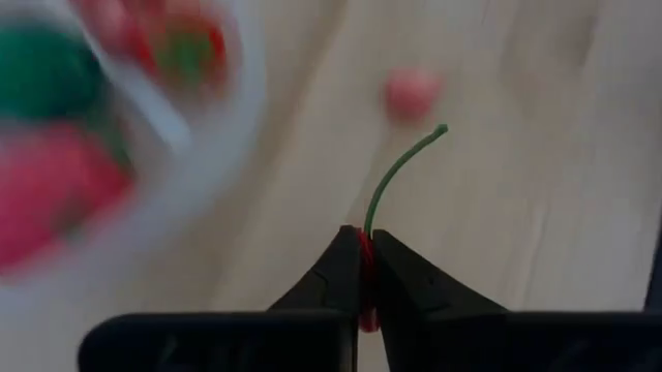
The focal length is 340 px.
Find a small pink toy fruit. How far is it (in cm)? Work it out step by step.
Pixel: (412, 84)
Endpoints: (386, 95), (438, 95)
Size in pixels = 438 − 386 = 52 px
True size ≈ 2.9 cm
Distance = focal length × true size ÷ size in pixels = 340 × 2.9 ÷ 52 = 19.0 cm
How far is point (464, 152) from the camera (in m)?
0.18
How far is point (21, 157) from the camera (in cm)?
12.0
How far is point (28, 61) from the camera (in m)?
0.13
